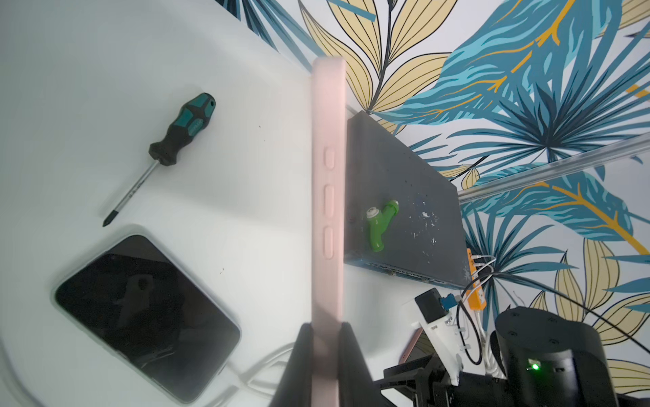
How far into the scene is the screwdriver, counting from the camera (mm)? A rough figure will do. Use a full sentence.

Measured from the camera, the screwdriver is 237 mm away.

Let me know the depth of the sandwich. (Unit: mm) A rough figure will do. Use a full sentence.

The camera can't see the sandwich from here.

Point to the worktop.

(246, 229)

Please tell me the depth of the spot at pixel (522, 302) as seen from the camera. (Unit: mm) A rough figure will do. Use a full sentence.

The image puts the spot at pixel (522, 302) at a depth of 649 mm.

